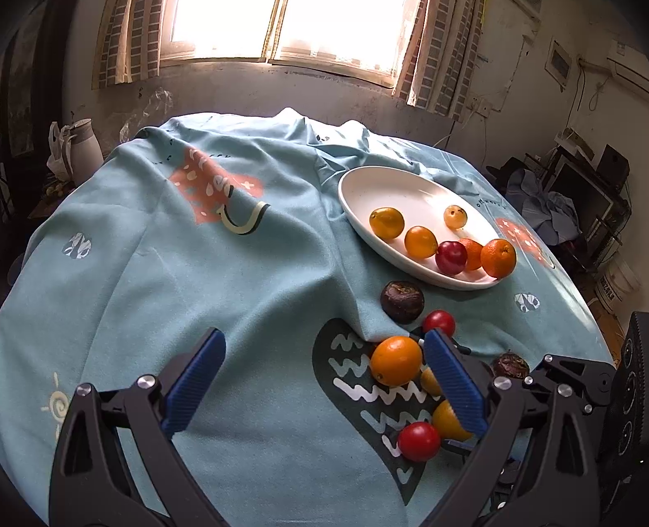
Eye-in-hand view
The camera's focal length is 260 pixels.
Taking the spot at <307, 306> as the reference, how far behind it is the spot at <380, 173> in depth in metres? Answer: About 0.199 m
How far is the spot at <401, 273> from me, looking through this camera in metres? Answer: About 0.263 m
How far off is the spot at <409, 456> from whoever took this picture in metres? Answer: About 0.127 m
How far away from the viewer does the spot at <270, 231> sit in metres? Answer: About 0.233 m
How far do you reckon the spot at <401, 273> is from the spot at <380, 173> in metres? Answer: About 0.197 m
